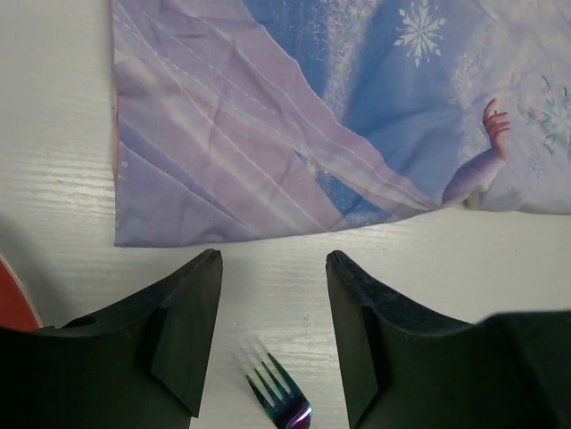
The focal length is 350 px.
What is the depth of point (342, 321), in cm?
12.6
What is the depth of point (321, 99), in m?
0.22
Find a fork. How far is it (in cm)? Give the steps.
Position in the image: (290, 411)
Opposite edges: (264, 408), (296, 385)
Apparent size = √((296 - 264)² + (408 - 385)²) = 39 px
True size ≈ 2.3 cm
Depth = focal length · true size / apparent size = 350 · 2.3 / 39 = 20.6 cm
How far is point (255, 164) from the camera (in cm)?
20.7
